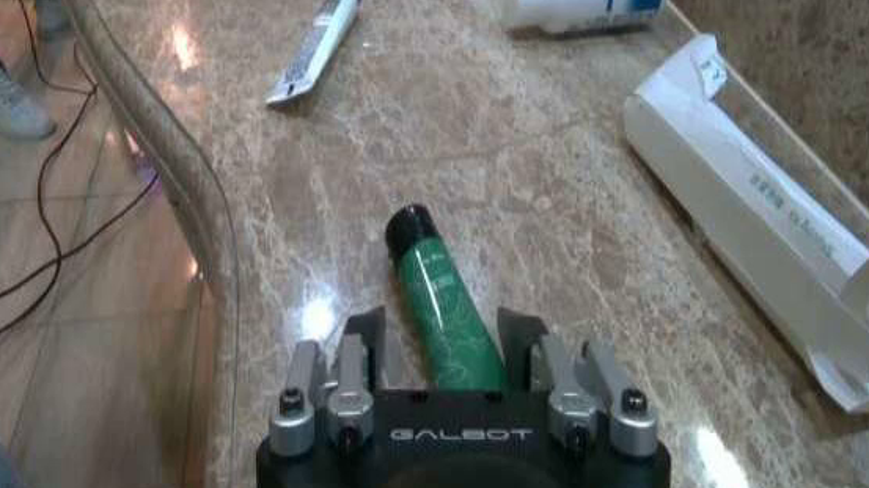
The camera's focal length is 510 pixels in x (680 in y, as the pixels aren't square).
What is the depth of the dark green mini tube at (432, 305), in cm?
20.9
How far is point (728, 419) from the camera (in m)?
0.217
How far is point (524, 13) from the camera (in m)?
0.383
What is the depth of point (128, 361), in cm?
102.8
